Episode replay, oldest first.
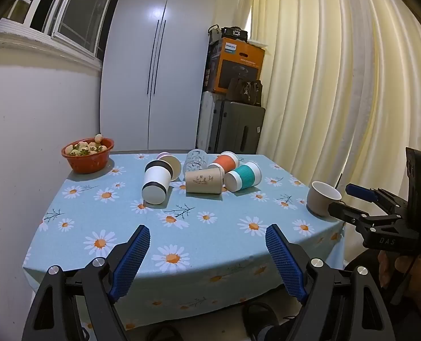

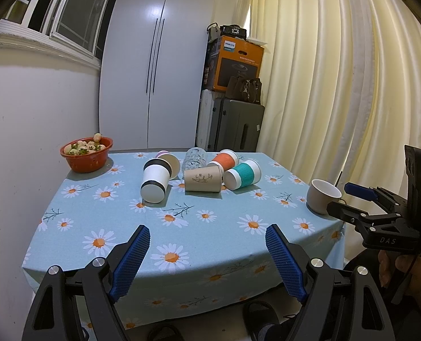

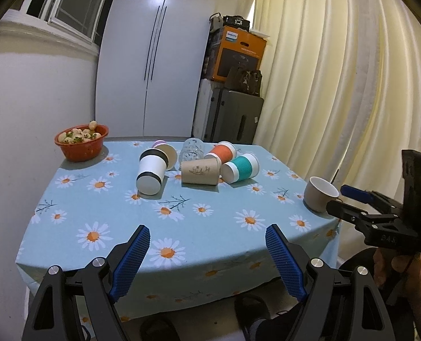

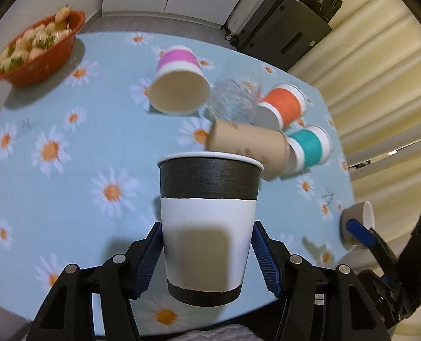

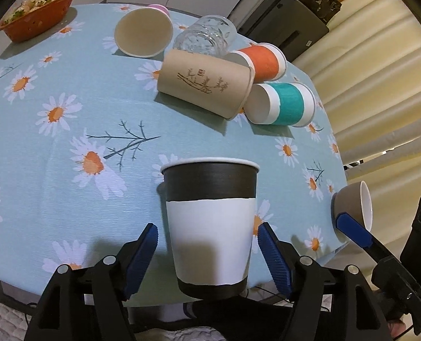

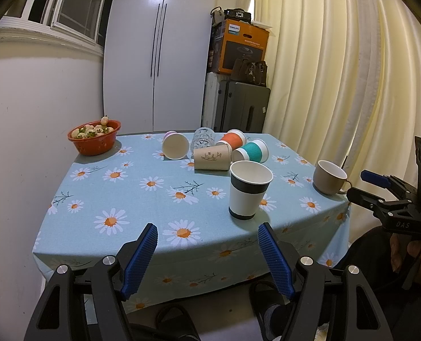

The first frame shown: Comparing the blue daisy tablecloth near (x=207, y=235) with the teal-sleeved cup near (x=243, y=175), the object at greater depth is the teal-sleeved cup.
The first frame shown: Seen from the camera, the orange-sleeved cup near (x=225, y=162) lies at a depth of 51.9 centimetres.
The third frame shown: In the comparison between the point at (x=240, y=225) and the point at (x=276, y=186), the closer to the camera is the point at (x=240, y=225).
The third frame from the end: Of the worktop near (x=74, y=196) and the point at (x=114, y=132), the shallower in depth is the worktop near (x=74, y=196).
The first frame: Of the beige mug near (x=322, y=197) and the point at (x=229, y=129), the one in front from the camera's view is the beige mug near (x=322, y=197).
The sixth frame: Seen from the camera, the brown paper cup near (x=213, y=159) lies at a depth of 42.5 centimetres.
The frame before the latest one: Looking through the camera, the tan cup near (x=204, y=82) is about 15.3 centimetres away.
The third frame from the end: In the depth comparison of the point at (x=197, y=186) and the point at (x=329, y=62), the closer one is the point at (x=197, y=186).
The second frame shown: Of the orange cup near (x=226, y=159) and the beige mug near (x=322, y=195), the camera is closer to the beige mug.
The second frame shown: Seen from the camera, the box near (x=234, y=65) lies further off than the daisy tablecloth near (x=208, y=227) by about 104.0 centimetres.
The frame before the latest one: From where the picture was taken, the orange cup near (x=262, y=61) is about 20.9 centimetres away.
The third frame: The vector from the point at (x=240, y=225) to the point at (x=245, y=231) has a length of 1.8 centimetres.
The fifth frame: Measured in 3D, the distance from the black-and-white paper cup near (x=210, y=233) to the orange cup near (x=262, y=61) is 23.6 centimetres.
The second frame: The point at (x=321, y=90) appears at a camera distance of 88.4 centimetres.
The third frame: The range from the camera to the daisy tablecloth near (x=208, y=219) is 33.9 centimetres.
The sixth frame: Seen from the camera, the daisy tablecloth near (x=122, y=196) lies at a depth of 33.1 centimetres.
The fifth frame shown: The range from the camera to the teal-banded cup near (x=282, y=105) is 19.5 centimetres.
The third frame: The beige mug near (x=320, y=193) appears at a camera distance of 38.7 centimetres.
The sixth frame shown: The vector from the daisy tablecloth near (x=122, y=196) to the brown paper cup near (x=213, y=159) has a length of 22.4 centimetres.
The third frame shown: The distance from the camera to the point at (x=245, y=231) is 32.4 centimetres.
